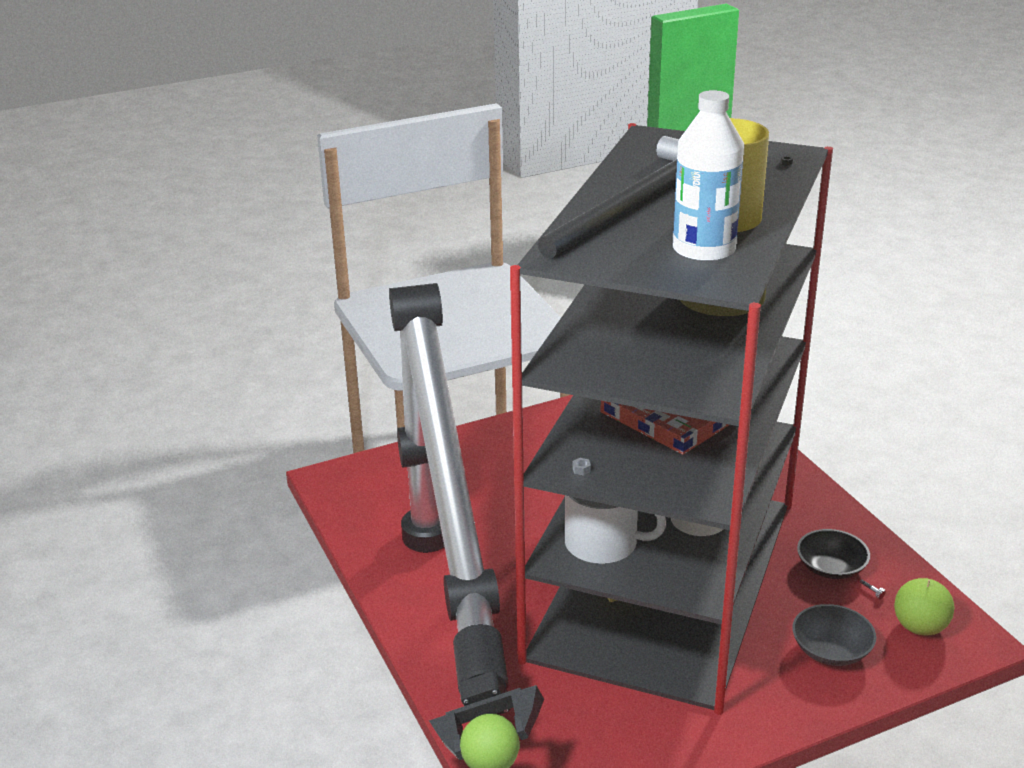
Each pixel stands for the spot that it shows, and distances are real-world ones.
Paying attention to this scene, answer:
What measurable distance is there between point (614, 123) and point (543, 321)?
206.0cm

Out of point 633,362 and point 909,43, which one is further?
point 909,43

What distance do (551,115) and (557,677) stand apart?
329.1 centimetres

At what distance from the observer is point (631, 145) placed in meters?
1.679

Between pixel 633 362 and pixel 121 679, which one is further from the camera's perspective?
pixel 121 679

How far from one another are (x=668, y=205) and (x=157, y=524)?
193.8 cm

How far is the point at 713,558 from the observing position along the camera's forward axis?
1636mm

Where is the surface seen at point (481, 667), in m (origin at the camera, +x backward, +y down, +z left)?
(-1.498, 0.317, 0.034)

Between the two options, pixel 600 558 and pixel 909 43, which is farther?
pixel 909 43

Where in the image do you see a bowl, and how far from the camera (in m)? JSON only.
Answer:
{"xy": [833, 553], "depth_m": 1.859}

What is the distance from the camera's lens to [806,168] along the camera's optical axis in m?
1.608

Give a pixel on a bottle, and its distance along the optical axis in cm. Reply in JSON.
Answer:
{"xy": [708, 182], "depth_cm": 136.1}

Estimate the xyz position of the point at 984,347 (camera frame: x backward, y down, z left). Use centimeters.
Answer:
(-371.2, -10.1, -130.9)

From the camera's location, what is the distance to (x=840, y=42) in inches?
235.77

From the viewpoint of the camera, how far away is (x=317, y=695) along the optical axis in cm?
262.8

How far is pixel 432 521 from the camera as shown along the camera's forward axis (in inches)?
73.64

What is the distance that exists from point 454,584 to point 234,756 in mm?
1104

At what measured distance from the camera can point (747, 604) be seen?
1769 mm

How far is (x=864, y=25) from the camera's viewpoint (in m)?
6.192
